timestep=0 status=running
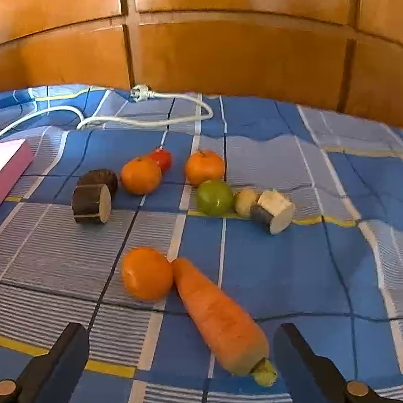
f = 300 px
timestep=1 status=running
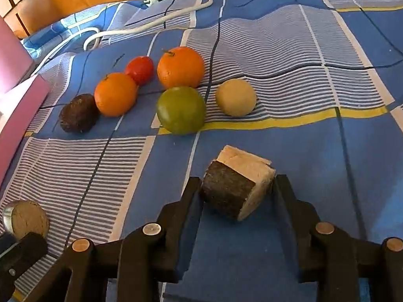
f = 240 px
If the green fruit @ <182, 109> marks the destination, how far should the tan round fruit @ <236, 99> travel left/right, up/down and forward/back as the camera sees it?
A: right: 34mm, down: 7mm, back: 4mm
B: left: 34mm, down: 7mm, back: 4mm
B
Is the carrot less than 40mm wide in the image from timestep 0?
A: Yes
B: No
A
